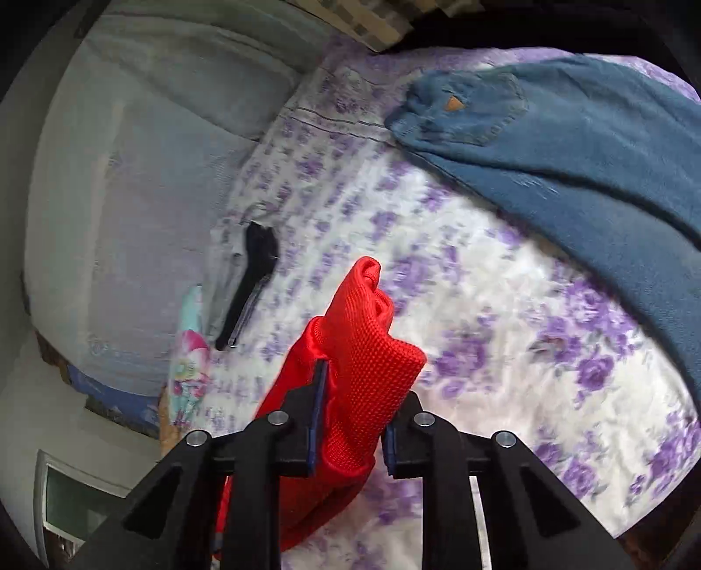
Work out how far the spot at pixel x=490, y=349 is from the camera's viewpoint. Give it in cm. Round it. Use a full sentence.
Along the camera's viewing axis, the spot at pixel x=490, y=349 is 15 cm out.
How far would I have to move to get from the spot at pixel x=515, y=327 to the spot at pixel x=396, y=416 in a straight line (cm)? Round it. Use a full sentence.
The 3D distance between the spot at pixel x=515, y=327 and the spot at pixel x=396, y=416 comes to 10 cm.
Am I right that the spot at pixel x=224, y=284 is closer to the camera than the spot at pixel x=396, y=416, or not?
No
